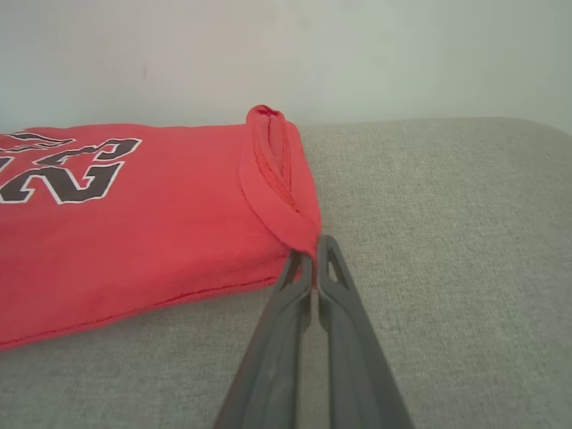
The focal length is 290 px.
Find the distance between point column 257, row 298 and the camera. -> 0.151 m
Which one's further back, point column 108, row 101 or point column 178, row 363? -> point column 108, row 101
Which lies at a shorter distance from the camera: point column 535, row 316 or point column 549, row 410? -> point column 549, row 410
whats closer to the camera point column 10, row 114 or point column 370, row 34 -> point column 370, row 34
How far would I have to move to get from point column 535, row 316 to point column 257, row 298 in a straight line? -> 0.144 m
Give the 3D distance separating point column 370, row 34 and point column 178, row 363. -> 0.384 m
